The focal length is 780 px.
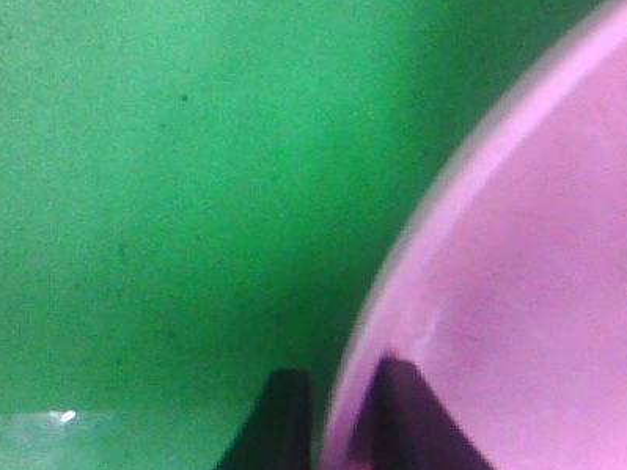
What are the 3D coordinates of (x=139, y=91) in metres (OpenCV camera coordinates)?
(-0.026, -0.021, 0.117)

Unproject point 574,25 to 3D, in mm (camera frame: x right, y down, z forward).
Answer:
(40, -32, 118)

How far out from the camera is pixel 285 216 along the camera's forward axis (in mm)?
124

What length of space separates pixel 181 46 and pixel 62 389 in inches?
2.30

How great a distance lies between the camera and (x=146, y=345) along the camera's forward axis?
0.128 metres

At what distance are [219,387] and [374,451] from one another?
0.034m

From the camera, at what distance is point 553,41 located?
0.120 meters

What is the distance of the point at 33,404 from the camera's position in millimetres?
129

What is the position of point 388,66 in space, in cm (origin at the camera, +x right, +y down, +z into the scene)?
(1.1, -2.6, 11.9)

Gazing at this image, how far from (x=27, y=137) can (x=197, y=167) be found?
0.083 ft

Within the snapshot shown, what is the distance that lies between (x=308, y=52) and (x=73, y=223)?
0.045m

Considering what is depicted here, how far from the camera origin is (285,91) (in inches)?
4.68

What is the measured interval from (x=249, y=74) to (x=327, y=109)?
0.013m

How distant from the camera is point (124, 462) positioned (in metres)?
0.133

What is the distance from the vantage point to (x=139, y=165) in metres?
0.120

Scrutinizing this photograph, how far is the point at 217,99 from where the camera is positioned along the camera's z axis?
4.66 inches

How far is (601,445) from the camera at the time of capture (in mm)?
130

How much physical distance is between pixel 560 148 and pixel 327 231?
0.038 m
